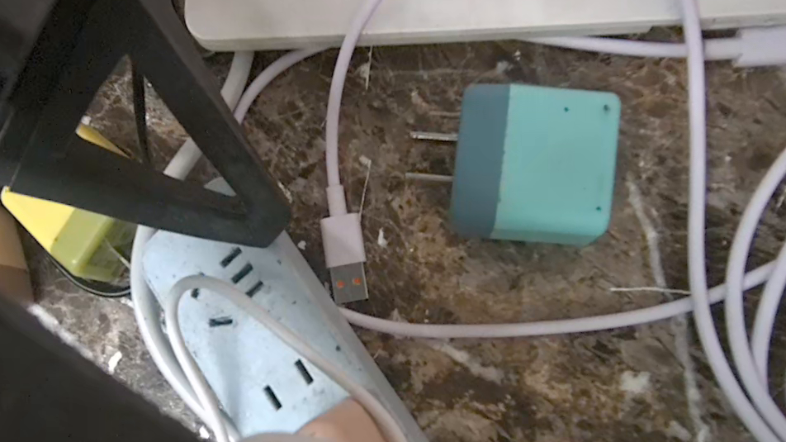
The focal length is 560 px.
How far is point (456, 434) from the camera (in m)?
0.188
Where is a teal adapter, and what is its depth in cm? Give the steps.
Position in the image: (537, 138)
Endpoints: (456, 157), (614, 170)
Apparent size = √((614 - 456)² + (170 - 157)²) = 159 px
Actual size ≈ 4.5 cm
Distance from the camera = focal length × actual size / apparent size = 560 × 4.5 / 159 = 15.8 cm
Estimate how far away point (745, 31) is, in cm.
17.2
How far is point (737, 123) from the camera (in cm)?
17.7
